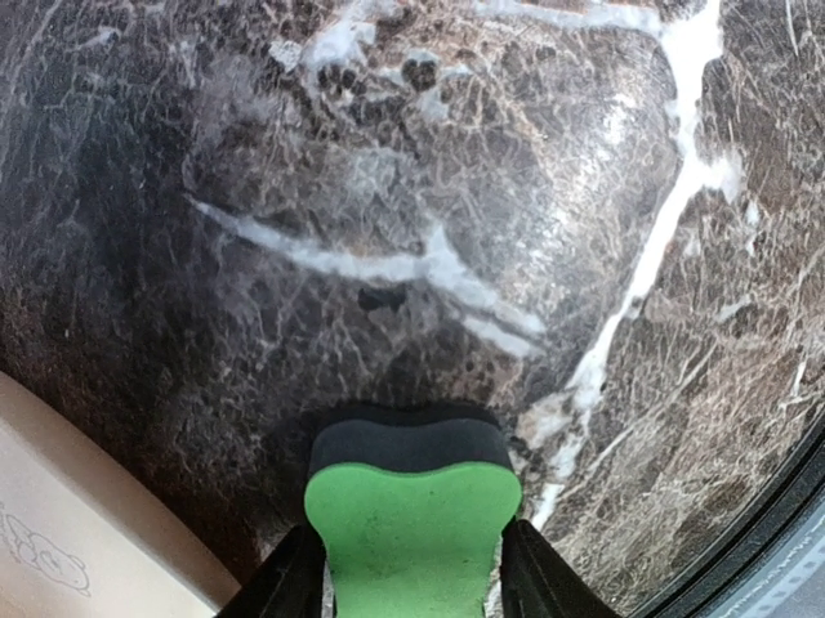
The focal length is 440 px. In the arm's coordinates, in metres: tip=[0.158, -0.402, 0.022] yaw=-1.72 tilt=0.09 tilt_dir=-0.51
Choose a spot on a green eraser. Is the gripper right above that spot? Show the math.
Green eraser: pixel (413, 522)
Where the gripper would land: (411, 544)
Gap right in the image ≈ 0.000 m
Gap up in the image ≈ 0.020 m
Image right, in the arm's axes = (cos(yaw), sin(yaw)) = (cos(-1.72), sin(-1.72)) = (-0.149, -0.989)
Image up, in the arm's axes = (-sin(yaw), cos(yaw)) = (0.989, -0.149)
Move = gap right × image right + gap up × image up = 0.000 × (-0.149, -0.989) + 0.020 × (0.989, -0.149) = (0.020, -0.003) m
Target = tip + move = (0.158, -0.402) + (0.020, -0.003) = (0.178, -0.405) m
Length of the move = √(0.020² + (-0.003)²) = 0.02022 m
Lined up (within 0.02 m)? 0.02022 ≥ 0.02, so no
